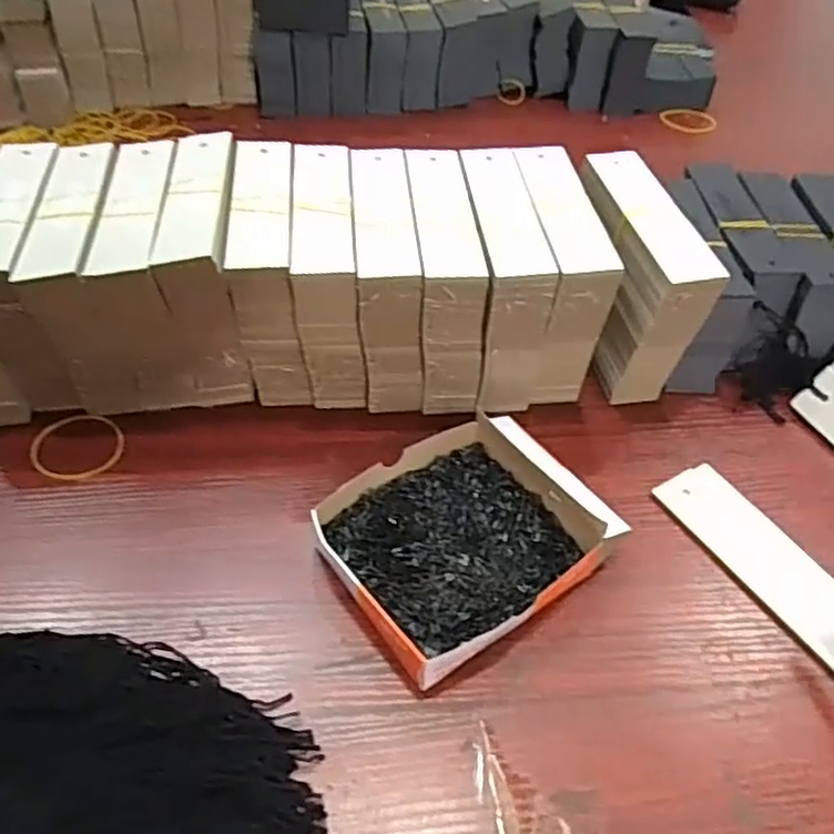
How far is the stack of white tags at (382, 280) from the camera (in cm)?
43.8
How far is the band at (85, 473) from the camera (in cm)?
41.9
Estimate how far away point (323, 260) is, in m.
0.42
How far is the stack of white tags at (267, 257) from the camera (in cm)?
44.1
